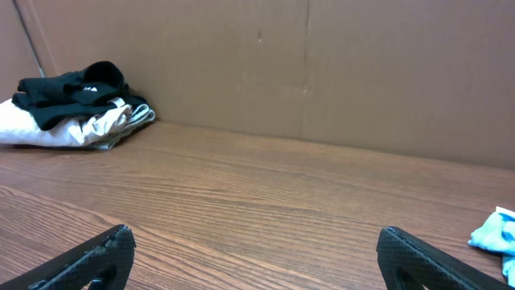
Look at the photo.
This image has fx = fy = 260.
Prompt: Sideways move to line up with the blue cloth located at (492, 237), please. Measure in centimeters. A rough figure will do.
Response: right: 29

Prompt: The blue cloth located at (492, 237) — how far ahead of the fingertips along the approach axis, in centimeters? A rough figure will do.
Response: 17

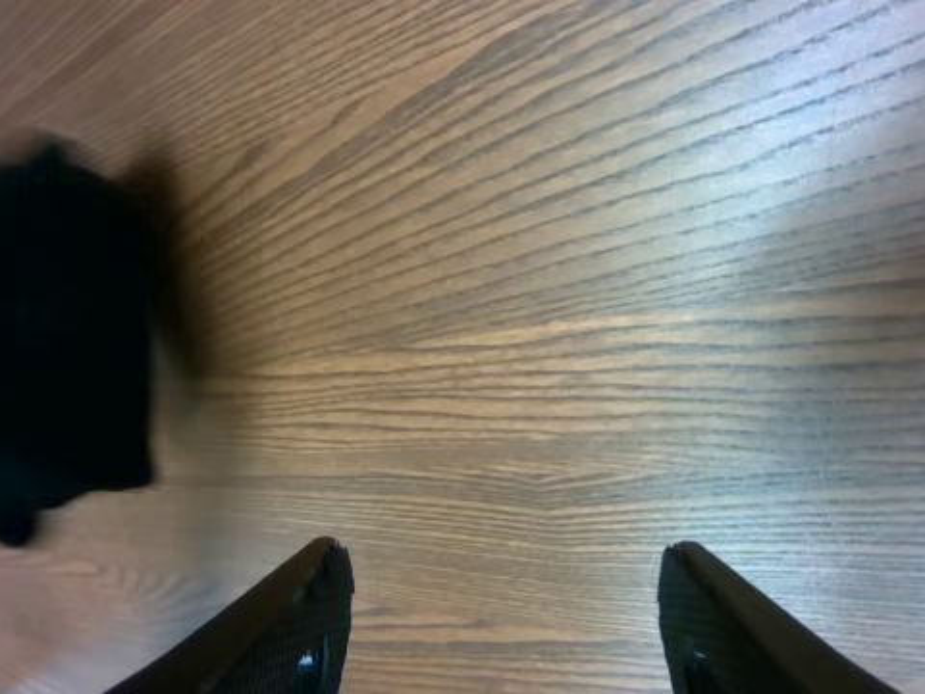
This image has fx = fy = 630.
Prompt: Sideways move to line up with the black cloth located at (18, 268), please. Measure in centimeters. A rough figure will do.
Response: left: 24

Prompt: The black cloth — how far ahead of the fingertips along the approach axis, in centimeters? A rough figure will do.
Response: 22

